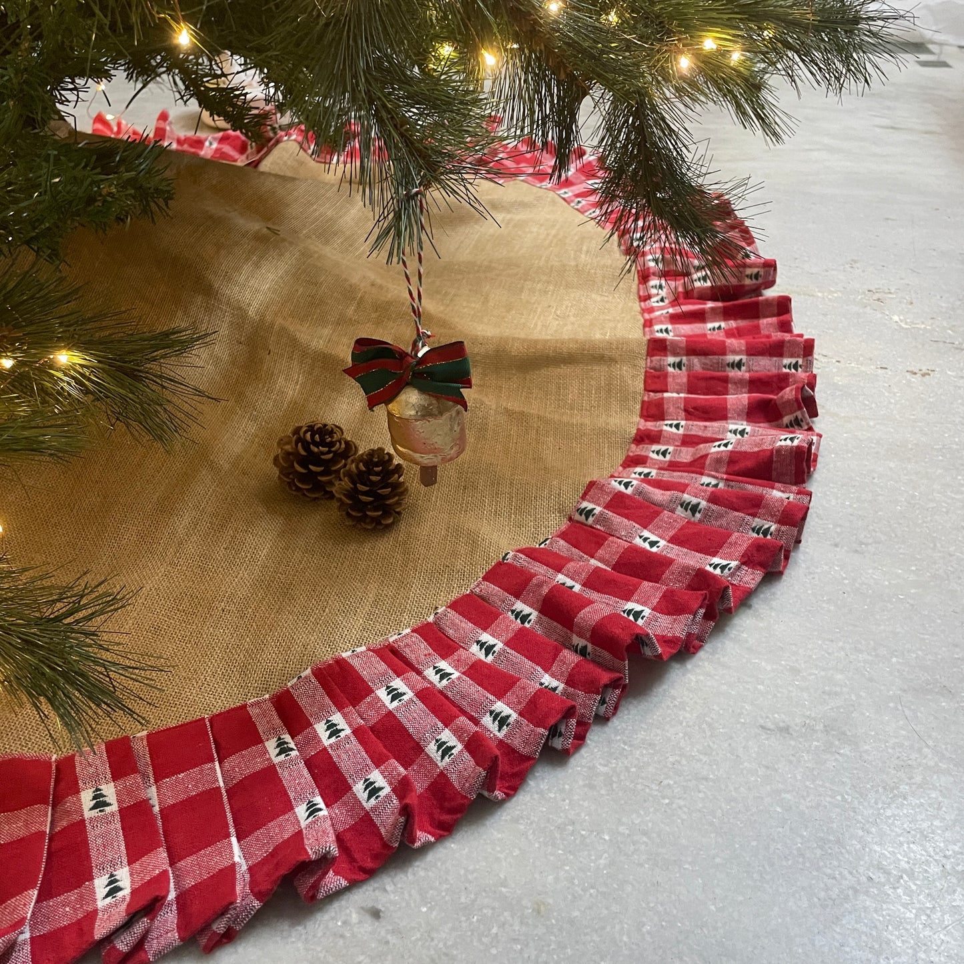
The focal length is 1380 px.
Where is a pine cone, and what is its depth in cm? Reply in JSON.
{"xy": [313, 459], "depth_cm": 98.5}
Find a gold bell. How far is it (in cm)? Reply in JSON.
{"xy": [426, 431], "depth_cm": 89.2}
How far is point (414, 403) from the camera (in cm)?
88.0
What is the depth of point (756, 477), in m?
0.998
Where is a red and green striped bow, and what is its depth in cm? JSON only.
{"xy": [409, 370], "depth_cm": 87.5}
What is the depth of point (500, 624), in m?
0.911
